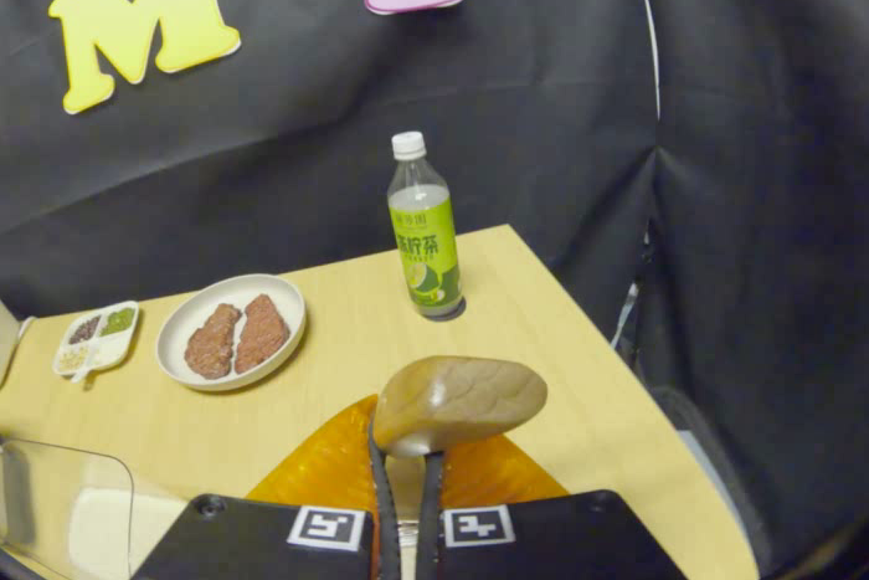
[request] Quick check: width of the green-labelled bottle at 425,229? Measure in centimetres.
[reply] 5.8
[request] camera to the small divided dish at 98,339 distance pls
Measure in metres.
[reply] 0.469
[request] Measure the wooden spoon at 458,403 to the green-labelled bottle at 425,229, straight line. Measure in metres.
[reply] 0.292
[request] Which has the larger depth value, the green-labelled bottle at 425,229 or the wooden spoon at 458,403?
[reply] green-labelled bottle
